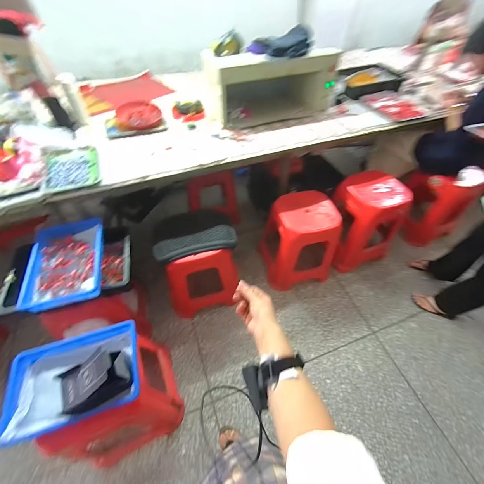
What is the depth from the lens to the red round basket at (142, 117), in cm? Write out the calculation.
Edge pixels: (115, 119), (161, 112)
Physical span across the line of sight ≈ 25.0 cm
Apparent span = √((161 − 115)² + (119 − 112)²) = 47 px
Focal length ≈ 240 px
Depth = focal length × physical span ÷ apparent span = 240 × 25.0 ÷ 47 = 127.7 cm
